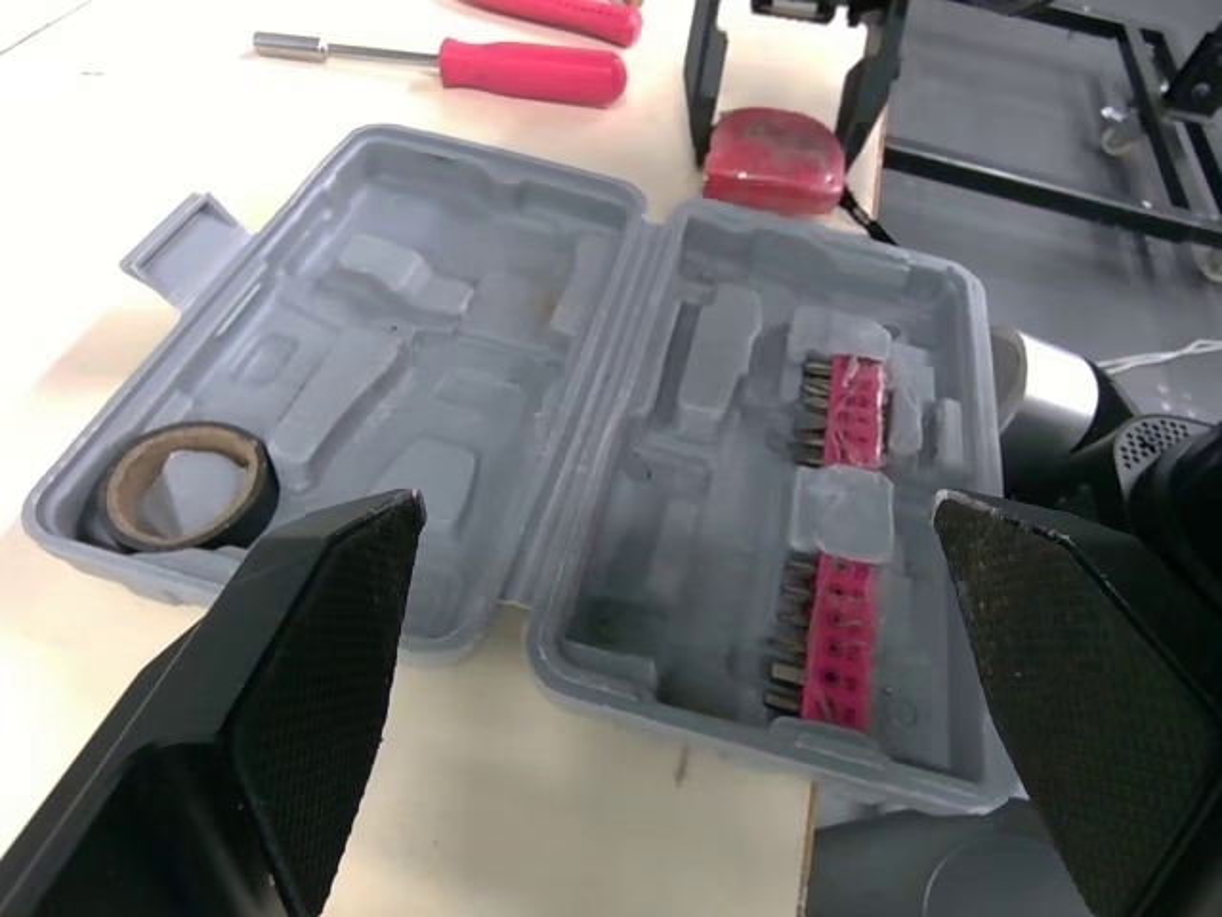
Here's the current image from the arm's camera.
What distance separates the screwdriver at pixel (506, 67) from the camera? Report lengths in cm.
35.0 cm
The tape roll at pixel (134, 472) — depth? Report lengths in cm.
20.3 cm
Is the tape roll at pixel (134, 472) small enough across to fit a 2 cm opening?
no
